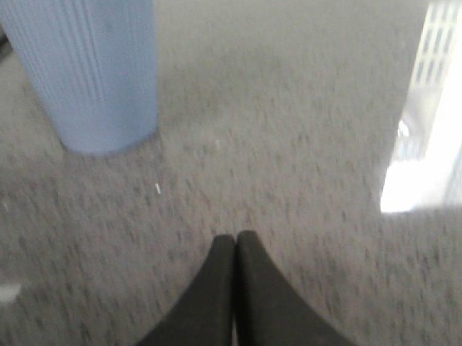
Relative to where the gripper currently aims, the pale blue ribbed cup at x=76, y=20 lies 69 millimeters left and 62 millimeters up.
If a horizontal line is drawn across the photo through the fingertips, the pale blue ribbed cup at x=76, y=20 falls above it.
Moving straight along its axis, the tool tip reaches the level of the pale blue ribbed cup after 88 millimeters.
